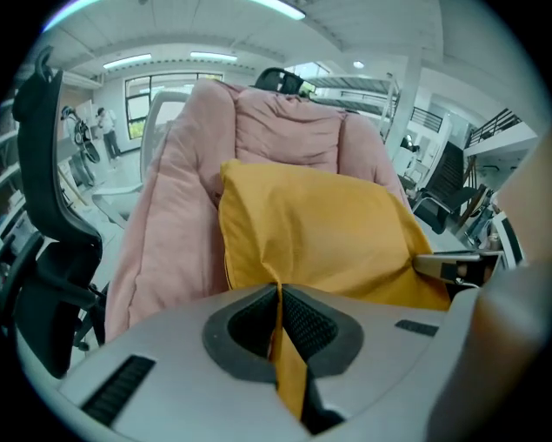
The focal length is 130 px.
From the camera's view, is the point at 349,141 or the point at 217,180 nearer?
the point at 217,180

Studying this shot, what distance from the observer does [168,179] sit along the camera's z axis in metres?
0.18

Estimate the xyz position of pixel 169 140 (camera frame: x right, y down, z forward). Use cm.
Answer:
(-20.8, -15.5, 18.7)

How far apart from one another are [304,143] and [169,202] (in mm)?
376

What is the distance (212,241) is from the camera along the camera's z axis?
202 millimetres

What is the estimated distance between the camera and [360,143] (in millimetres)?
349

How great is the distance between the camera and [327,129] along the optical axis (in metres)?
0.36

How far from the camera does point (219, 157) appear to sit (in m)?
0.27

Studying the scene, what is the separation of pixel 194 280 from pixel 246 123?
0.39 metres

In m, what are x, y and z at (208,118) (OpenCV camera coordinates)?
(-0.154, -0.231, 0.231)

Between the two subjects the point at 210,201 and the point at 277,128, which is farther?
the point at 277,128

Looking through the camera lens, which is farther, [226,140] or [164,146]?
[226,140]

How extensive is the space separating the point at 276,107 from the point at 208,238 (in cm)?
39.2

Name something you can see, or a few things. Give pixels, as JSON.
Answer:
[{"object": "cushion", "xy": [319, 232]}]

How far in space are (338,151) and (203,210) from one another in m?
0.46

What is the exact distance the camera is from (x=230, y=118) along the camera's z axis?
0.939 feet

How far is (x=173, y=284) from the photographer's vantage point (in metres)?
0.13

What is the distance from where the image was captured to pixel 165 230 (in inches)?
5.86
